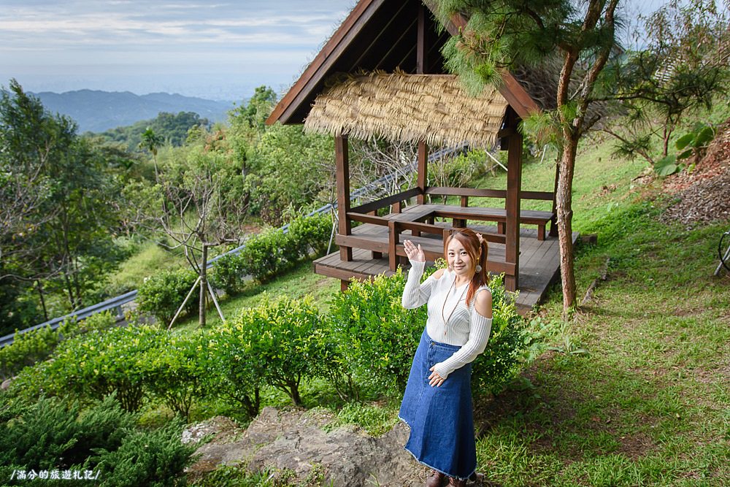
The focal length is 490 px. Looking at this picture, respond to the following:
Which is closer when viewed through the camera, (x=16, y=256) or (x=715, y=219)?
(x=715, y=219)

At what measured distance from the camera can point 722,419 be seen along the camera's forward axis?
3562 mm

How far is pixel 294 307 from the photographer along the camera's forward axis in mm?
4820

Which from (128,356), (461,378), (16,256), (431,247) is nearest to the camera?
(461,378)

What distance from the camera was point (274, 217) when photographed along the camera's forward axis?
21281mm

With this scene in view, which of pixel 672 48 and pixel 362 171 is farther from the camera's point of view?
pixel 362 171

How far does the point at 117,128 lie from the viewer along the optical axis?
5459 centimetres

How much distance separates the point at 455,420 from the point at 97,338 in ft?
14.7

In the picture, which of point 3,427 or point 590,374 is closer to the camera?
point 3,427

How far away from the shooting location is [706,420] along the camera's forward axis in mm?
3600

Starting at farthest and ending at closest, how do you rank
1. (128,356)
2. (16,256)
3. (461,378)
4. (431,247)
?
(16,256), (431,247), (128,356), (461,378)

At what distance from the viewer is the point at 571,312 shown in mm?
5547

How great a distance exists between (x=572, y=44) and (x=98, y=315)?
8828mm

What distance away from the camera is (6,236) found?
1307cm

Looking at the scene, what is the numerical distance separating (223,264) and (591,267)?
25.5ft

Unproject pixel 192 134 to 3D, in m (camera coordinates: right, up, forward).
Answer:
(-11.88, 7.49, 33.69)

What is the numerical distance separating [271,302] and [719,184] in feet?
25.9

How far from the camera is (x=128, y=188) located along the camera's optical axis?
770 inches

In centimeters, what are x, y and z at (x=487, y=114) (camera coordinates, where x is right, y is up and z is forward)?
(137, 144, 547)

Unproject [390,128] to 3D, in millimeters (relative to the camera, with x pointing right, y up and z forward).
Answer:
(322, 1434, 6086)

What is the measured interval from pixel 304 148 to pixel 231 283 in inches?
221

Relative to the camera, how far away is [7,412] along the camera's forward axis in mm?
3174

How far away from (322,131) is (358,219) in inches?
54.0
